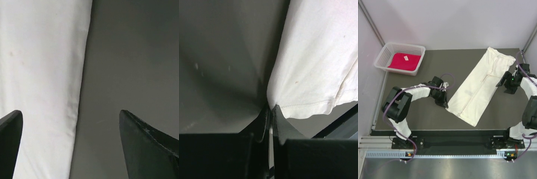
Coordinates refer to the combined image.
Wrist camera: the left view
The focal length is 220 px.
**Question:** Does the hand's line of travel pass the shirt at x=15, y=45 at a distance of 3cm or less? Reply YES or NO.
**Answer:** NO

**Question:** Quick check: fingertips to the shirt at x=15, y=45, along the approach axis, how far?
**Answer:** About 10.0cm

